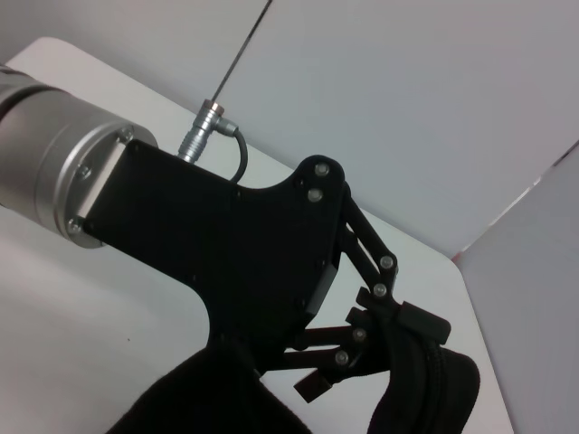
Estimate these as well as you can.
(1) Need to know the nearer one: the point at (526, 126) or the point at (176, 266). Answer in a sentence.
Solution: The point at (176, 266) is closer to the camera.
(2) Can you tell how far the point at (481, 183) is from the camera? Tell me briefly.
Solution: Roughly 598 millimeters.
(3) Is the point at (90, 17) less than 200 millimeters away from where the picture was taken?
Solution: No
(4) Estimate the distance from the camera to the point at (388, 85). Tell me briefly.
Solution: 528 millimeters or so.
